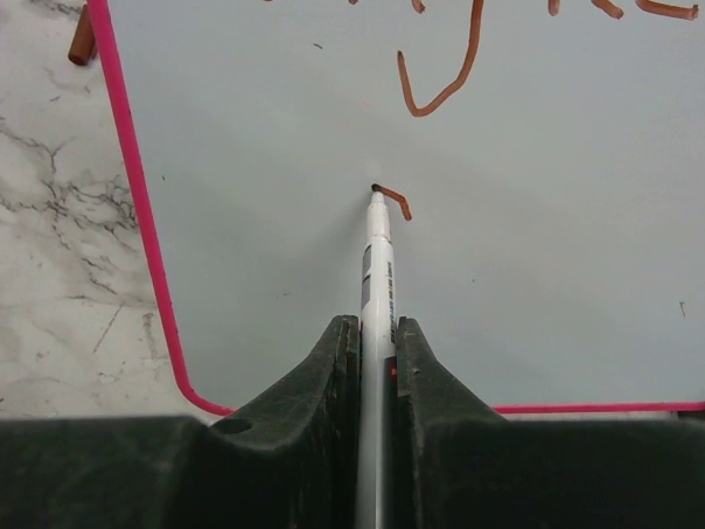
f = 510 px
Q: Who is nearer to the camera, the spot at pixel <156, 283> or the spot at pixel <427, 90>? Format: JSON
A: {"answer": "spot at pixel <427, 90>"}
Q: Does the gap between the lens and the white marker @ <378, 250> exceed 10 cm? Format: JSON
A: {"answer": true}
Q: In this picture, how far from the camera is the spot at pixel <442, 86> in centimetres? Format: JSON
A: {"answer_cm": 17.3}
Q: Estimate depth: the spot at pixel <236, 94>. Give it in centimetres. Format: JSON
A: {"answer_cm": 17.6}
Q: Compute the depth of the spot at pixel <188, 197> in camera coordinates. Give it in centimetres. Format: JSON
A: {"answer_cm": 19.7}
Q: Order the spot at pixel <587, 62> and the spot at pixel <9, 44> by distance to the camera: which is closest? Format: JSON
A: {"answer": "spot at pixel <587, 62>"}
